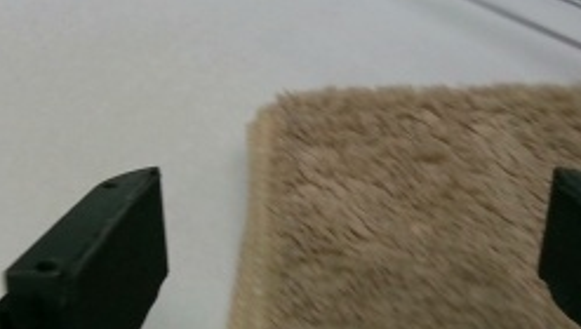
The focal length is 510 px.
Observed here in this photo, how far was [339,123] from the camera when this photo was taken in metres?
0.150

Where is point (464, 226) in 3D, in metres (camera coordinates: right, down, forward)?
(0.045, 0.016, 0.130)

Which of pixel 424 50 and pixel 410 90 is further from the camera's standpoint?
pixel 424 50

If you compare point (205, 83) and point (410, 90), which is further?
point (205, 83)

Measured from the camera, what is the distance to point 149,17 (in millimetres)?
226

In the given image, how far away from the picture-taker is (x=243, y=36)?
8.31 inches

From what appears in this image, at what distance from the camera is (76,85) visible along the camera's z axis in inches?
8.23

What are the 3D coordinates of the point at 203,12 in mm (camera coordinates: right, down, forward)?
(-38, -66, 223)

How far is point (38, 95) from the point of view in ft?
0.686

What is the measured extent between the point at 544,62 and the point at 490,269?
3.72 inches

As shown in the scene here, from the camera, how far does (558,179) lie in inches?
3.52

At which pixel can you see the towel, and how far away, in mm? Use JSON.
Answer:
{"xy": [469, 222], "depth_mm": 131}

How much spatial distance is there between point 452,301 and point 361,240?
0.027 meters

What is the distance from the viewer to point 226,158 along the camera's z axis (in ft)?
0.581

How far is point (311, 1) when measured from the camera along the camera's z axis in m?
0.217

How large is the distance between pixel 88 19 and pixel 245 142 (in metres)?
0.108

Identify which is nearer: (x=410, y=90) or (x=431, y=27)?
(x=410, y=90)
